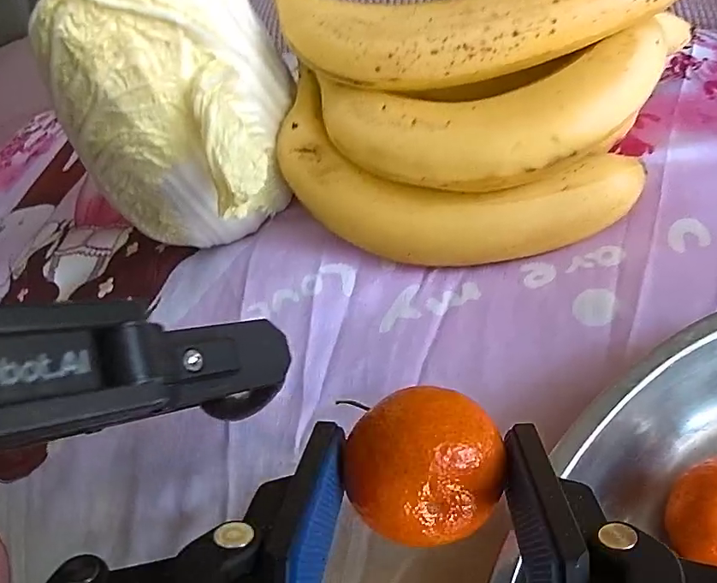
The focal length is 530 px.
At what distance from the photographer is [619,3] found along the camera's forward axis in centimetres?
16.8

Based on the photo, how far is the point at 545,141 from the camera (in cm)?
19.1

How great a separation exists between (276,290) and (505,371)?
0.116m

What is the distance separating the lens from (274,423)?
0.714ft

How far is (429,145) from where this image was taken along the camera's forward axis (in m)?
0.201

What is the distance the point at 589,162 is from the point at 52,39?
23.2 cm

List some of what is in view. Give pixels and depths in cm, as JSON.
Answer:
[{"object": "napa cabbage", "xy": [160, 104], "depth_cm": 18.6}, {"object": "orange mandarin", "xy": [423, 466], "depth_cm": 10.5}]

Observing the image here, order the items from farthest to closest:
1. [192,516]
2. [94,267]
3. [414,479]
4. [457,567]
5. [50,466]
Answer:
[94,267]
[50,466]
[192,516]
[457,567]
[414,479]

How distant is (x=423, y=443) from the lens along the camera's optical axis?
106 mm

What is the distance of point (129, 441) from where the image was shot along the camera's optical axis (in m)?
0.237

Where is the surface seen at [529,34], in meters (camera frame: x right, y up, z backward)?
(0.064, 0.100, -0.179)

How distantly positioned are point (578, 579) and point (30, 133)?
664mm

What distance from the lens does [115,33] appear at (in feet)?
0.534

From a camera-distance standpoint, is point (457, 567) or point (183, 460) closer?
point (457, 567)

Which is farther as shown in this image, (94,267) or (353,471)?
(94,267)

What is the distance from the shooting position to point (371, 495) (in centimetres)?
10.9

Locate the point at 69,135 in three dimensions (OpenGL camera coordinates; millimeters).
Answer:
(-134, 71, -208)

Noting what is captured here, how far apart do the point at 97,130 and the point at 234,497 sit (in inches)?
6.41
